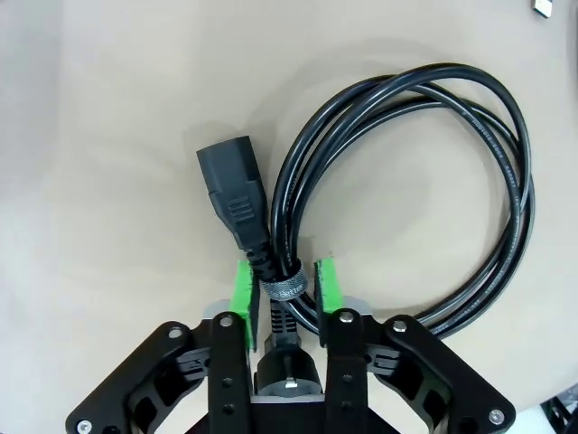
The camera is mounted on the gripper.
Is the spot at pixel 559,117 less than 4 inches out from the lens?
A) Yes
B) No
B)
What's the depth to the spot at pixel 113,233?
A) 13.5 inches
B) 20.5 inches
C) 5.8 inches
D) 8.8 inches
C)
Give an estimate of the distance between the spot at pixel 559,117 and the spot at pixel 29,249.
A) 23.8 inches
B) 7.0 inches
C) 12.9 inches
C)
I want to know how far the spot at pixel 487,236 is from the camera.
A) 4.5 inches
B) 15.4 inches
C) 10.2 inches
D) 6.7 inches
D)
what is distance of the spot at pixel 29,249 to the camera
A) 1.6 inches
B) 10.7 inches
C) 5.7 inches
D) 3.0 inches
C)
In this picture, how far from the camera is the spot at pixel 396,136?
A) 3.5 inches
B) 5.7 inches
B)
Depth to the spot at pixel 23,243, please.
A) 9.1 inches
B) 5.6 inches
B)
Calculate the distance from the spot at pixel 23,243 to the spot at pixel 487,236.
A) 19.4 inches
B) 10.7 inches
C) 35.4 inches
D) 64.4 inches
B)
